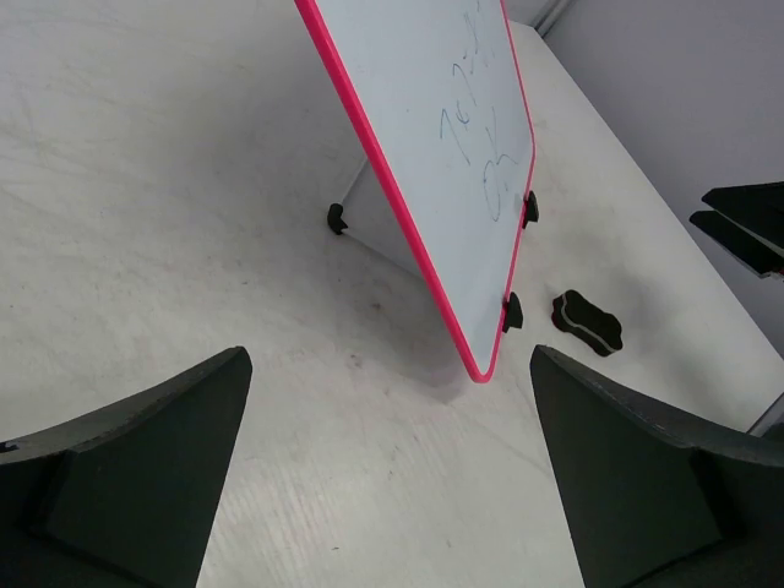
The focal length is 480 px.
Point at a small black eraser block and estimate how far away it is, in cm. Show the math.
Position in the image: (576, 317)
Edge pixels: (554, 301), (621, 344)
Size in the image = √((621 - 554)² + (344 - 301)²) = 80 px
Actual size ≈ 7.4 cm
Depth = focal length × actual size / size in the image = 480 × 7.4 / 80 = 44.4 cm
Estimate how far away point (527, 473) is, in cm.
34.0
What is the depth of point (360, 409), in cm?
30.2
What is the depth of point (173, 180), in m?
0.322
